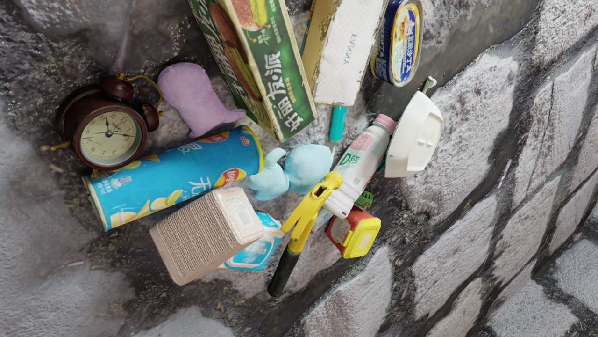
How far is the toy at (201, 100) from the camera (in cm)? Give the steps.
Edge pixels: (173, 63), (216, 126)
Physical size across the view ≈ 9.1 cm
Size in pixels = √((216 - 173)² + (126 - 63)²) = 76 px
Focal length ≈ 430 px
Distance from the camera = focal length × physical size / size in pixels = 430 × 9.1 / 76 = 51.5 cm
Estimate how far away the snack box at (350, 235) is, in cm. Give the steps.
Edge pixels: (366, 212), (342, 257)
Physical size across the view ≈ 10.2 cm
Size in pixels = √((366 - 342)² + (257 - 212)²) = 51 px
Distance from the camera = focal length × physical size / size in pixels = 430 × 10.2 / 51 = 86.0 cm
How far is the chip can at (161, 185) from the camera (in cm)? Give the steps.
Edge pixels: (91, 204), (259, 145)
Physical size across the view ≈ 22.6 cm
Size in pixels = √((259 - 91)² + (204 - 145)²) = 178 px
Distance from the camera = focal length × physical size / size in pixels = 430 × 22.6 / 178 = 54.6 cm
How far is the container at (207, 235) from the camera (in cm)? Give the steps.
Edge pixels: (161, 259), (253, 208)
Physical size across the view ≈ 14.0 cm
Size in pixels = √((253 - 161)² + (259 - 208)²) = 105 px
Distance from the camera = focal length × physical size / size in pixels = 430 × 14.0 / 105 = 57.3 cm
